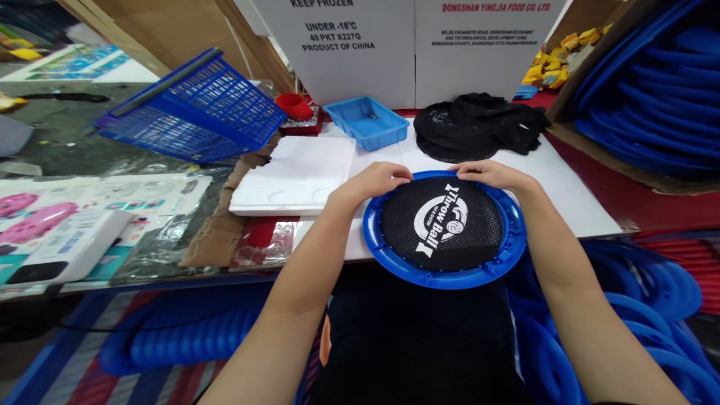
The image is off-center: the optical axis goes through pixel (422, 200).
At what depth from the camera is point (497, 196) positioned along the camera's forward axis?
1.212 ft

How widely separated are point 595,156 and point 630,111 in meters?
0.13

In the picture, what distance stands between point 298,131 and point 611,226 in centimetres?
77.6

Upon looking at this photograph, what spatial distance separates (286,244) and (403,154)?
346mm

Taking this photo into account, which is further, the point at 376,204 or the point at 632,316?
the point at 632,316

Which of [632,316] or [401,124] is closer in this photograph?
[401,124]

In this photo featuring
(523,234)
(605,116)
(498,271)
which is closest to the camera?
(498,271)

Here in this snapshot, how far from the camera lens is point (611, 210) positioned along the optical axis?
0.39m

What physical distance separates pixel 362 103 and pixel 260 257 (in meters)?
0.53

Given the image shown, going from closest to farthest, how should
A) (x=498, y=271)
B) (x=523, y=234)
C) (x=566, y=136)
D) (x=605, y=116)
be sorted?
(x=498, y=271) → (x=523, y=234) → (x=605, y=116) → (x=566, y=136)

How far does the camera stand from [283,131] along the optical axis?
46.8 centimetres

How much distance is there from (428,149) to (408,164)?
0.07 meters

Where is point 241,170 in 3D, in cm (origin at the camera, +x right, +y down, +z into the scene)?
(-34.3, -7.6, 34.5)

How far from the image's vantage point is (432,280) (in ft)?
0.92

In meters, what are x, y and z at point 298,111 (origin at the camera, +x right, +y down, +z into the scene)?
(-0.324, -0.308, 0.475)

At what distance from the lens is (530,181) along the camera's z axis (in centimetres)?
32.5

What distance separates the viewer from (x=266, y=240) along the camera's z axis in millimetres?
328

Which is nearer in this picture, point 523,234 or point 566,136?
point 523,234

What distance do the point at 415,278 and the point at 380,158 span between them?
0.34m

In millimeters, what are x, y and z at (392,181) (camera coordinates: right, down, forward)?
(-53, -47, 327)

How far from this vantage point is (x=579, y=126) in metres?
0.50

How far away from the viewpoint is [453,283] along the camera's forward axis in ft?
0.93

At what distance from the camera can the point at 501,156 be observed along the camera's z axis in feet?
1.53
